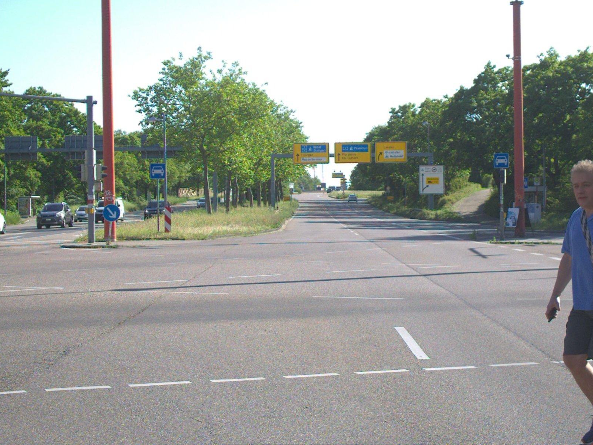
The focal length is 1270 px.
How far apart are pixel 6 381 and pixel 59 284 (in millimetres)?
12322

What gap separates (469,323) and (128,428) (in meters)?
8.02

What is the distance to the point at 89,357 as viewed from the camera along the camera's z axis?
41.5ft

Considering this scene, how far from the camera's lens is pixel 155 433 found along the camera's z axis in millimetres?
8642

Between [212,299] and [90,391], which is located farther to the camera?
[212,299]

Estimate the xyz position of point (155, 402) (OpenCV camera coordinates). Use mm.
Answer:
(-1116, 1418, 10083)

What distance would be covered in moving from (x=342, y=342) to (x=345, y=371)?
7.07ft

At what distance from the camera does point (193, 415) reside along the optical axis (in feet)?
31.1

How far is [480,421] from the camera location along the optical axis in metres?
9.13

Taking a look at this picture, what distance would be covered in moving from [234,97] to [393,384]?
6955cm

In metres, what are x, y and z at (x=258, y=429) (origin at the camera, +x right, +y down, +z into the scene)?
(-0.27, 1.44, 8.91)

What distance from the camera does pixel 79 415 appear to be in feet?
30.7

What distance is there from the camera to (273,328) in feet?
50.9

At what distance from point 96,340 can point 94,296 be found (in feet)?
20.8

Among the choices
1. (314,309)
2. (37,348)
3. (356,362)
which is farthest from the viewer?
(314,309)

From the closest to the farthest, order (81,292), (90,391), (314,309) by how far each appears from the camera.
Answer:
(90,391) → (314,309) → (81,292)

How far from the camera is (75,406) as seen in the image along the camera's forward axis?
9.71m

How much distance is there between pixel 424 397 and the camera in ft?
33.7

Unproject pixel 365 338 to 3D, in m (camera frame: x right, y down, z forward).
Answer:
(0.79, 1.30, 14.44)

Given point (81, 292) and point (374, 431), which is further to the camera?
point (81, 292)

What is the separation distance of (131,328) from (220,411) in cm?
612

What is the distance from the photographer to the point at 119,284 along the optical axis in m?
23.1

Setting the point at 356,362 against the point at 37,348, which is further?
the point at 37,348
